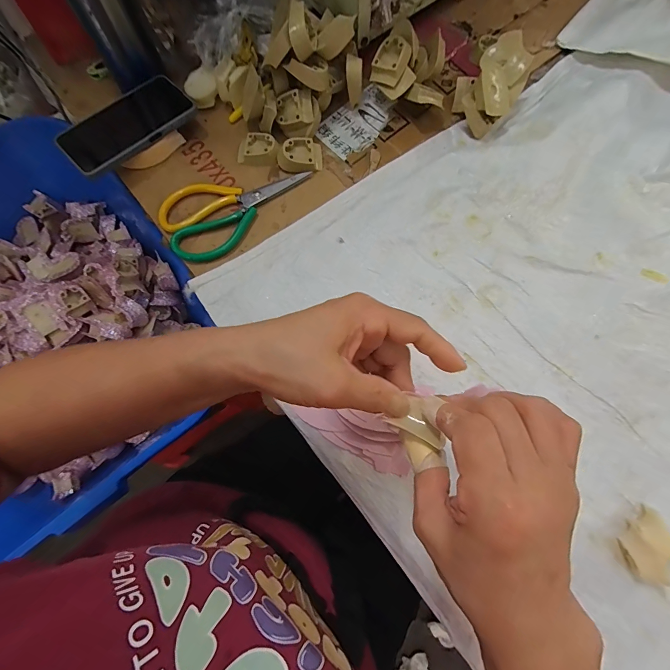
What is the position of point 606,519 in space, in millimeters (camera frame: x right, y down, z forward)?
(266, 181, 339)

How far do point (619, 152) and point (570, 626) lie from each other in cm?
50.8

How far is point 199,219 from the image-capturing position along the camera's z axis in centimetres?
42.9

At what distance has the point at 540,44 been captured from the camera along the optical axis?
0.485 m

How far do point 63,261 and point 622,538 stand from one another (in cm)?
79.5

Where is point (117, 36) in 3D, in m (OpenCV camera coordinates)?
(-0.263, -0.362, 0.418)

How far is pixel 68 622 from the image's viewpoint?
0.483 feet

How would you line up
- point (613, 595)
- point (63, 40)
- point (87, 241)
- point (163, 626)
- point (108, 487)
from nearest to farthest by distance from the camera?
1. point (163, 626)
2. point (613, 595)
3. point (108, 487)
4. point (63, 40)
5. point (87, 241)

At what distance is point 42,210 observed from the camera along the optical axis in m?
0.629

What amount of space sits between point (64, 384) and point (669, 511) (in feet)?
1.713

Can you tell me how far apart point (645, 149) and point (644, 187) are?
0.166 ft

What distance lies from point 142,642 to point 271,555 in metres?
0.133

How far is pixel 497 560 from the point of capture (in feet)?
0.504

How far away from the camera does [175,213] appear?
437 mm

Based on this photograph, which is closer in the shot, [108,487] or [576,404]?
[576,404]

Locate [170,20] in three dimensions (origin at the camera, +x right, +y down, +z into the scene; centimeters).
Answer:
(-23.3, -44.6, 49.0)

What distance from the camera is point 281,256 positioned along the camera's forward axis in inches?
16.50

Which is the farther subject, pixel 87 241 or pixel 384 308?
pixel 87 241

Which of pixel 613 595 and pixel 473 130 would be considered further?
pixel 473 130

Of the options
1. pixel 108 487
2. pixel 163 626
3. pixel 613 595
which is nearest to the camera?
pixel 163 626

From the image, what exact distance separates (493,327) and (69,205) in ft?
2.444

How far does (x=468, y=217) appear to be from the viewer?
0.424 metres

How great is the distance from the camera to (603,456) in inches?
13.94
